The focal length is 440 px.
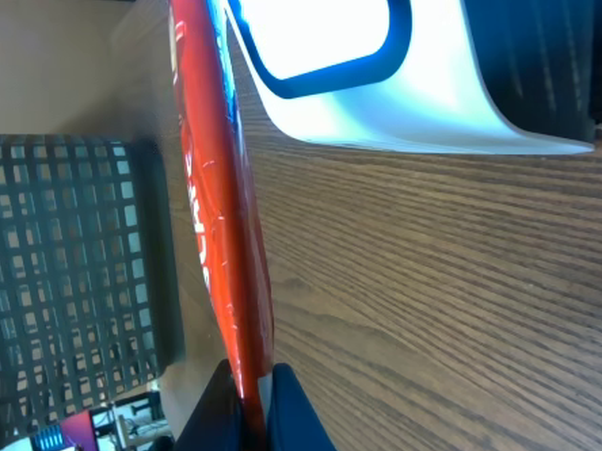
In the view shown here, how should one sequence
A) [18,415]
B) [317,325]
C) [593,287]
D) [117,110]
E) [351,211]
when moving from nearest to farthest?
1. [593,287]
2. [351,211]
3. [317,325]
4. [18,415]
5. [117,110]

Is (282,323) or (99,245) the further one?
(99,245)

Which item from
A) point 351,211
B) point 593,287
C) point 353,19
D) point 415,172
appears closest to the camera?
point 353,19

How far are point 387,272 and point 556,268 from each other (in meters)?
0.078

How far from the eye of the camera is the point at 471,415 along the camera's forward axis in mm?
178

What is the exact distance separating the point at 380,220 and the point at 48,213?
0.432 meters

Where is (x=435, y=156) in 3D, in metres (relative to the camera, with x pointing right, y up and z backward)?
(0.051, 0.026, -0.172)

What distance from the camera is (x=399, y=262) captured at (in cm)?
19.9

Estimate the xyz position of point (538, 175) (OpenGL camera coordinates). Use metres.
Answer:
(0.072, 0.015, -0.140)

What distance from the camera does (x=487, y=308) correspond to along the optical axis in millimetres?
164

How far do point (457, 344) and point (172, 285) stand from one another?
1.542ft

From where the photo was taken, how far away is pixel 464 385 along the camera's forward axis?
179 mm

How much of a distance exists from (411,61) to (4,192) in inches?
19.89

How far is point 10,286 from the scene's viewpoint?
0.473 metres

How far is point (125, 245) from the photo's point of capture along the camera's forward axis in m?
0.547

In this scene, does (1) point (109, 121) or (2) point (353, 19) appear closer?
(2) point (353, 19)

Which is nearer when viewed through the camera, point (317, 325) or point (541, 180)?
point (541, 180)

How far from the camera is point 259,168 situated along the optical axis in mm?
304

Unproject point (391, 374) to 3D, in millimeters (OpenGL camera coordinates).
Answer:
(43, -72, -217)

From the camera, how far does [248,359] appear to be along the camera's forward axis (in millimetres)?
76

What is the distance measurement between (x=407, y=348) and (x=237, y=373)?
144mm

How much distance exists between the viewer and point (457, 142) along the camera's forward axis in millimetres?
117

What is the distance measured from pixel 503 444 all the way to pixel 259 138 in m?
0.216
